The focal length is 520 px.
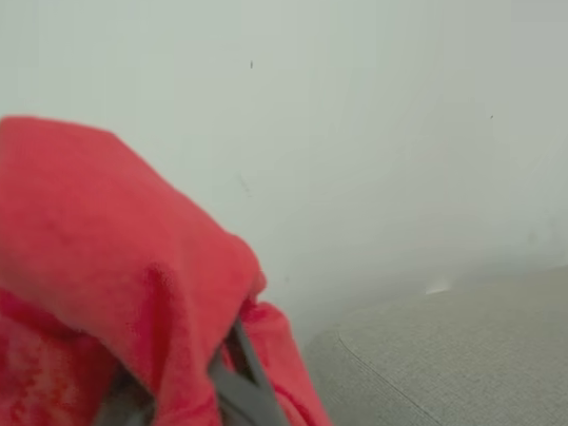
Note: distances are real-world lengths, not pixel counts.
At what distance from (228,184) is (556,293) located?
1.586 ft

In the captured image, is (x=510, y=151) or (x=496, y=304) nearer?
(x=496, y=304)

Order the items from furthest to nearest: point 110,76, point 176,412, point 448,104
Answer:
point 448,104
point 110,76
point 176,412

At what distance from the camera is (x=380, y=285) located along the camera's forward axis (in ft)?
3.556

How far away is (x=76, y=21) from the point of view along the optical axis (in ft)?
1.805

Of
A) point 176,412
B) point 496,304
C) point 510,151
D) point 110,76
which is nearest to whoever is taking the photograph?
point 176,412

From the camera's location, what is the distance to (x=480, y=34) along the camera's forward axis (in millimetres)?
962

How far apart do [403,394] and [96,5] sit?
0.535m

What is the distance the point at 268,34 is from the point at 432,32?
31.1 cm

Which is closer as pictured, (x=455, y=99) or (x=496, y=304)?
(x=496, y=304)

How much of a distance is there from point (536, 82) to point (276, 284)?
64.5cm

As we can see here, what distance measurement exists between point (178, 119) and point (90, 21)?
0.162m

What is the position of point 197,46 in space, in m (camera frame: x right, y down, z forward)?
(-0.108, -0.204, 0.651)

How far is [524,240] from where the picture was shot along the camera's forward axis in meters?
1.362

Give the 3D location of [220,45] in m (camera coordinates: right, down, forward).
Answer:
(-0.081, -0.209, 0.671)

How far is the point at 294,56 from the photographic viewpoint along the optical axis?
29.45 inches

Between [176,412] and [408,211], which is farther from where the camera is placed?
[408,211]

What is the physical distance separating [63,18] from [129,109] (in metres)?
0.125

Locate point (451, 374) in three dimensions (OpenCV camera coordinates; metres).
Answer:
(0.177, 0.175, 0.584)

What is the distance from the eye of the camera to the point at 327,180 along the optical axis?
0.876 meters

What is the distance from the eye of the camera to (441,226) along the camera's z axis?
1.123 metres

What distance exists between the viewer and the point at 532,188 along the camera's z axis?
127.9cm

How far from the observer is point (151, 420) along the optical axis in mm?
72
